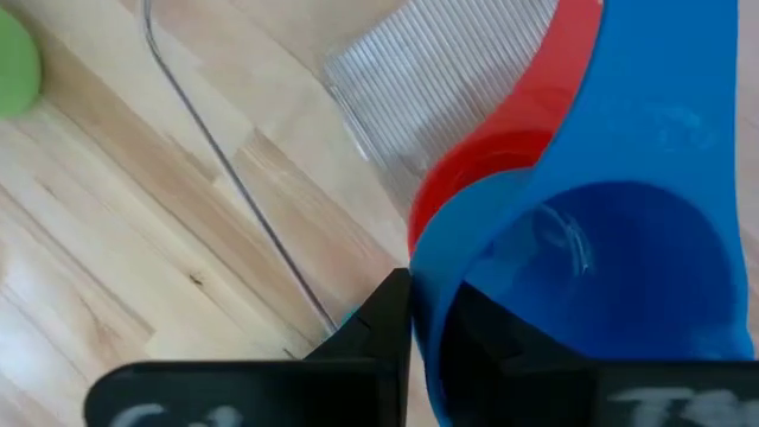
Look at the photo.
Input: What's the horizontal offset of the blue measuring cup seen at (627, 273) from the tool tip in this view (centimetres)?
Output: Right 6.6 cm
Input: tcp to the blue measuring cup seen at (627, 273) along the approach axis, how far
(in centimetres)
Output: 0.9 cm
